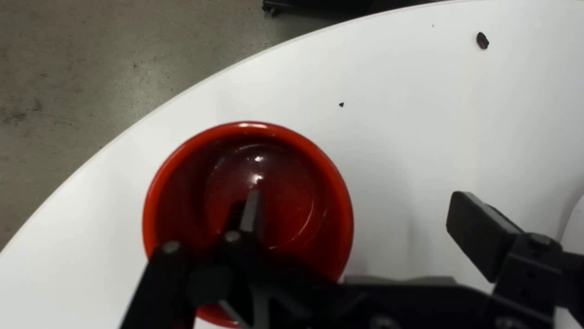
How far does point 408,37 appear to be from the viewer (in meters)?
0.23

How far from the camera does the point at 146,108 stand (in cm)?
98.1

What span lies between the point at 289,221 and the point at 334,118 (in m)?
0.08

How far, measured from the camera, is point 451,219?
16.1cm

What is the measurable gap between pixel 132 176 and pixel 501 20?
272mm

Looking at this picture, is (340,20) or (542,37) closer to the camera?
(542,37)

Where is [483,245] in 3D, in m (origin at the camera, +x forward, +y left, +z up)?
(0.135, -0.076, -0.032)

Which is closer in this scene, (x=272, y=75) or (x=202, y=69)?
(x=272, y=75)

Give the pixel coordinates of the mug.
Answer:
[342,196]

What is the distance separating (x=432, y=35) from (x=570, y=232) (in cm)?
15.2

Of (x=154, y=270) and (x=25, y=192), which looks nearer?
(x=154, y=270)

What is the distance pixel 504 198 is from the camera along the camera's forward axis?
0.759 ft

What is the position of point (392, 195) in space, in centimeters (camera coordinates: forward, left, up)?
(23.2, -6.9, -2.1)

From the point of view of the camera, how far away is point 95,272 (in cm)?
23.7

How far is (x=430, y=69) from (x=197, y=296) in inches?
7.94

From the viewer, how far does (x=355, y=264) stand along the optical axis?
235mm

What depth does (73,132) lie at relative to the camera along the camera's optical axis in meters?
0.99

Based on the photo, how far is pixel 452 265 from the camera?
0.23 metres
